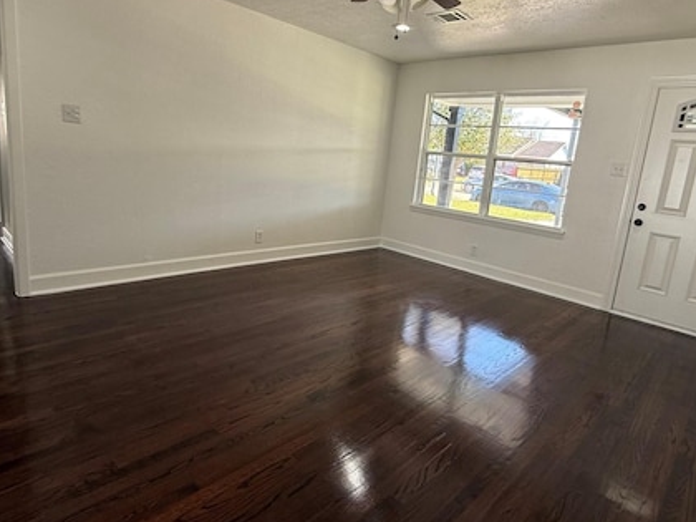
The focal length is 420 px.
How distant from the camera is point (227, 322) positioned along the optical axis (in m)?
3.22

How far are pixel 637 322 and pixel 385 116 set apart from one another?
386 cm

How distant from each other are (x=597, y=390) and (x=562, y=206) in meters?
2.41

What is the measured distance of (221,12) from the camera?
378 cm

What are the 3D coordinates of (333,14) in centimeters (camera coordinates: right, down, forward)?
(-12, -233, 379)

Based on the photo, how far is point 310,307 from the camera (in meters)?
3.64

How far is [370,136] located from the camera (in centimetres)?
558

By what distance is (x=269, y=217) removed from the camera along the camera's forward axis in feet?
15.8

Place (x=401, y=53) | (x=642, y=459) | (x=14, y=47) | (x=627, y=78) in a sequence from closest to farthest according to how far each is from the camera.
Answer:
(x=642, y=459), (x=14, y=47), (x=627, y=78), (x=401, y=53)

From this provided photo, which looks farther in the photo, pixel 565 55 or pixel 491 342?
pixel 565 55

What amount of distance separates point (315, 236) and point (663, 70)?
4.03m

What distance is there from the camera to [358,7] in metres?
3.52

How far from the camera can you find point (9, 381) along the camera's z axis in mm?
2306

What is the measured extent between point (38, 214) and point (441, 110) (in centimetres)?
448

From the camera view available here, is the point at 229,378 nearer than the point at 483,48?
Yes

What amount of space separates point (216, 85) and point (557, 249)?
3.90m

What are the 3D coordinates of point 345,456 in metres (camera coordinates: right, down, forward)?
(0.00, 0.86, 1.93)

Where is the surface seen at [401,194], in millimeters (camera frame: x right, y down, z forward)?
(789, -967, 5865)

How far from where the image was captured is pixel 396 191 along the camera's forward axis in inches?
233

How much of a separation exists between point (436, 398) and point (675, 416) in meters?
1.39

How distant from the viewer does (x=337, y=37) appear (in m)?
4.59

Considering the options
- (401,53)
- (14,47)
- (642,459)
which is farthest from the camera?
(401,53)
